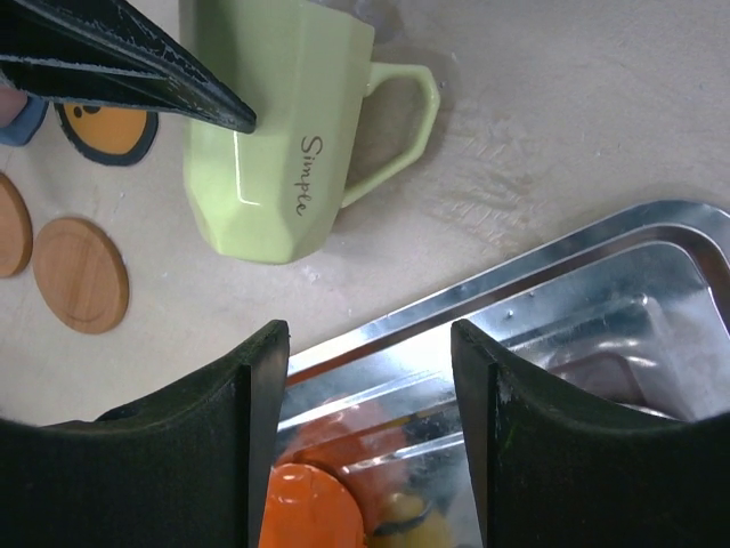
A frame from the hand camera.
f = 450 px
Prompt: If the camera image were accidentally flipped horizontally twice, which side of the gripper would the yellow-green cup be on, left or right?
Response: left

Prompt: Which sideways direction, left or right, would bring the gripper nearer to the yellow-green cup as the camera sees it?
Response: left

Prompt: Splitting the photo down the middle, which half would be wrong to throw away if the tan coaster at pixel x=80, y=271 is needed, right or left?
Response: left

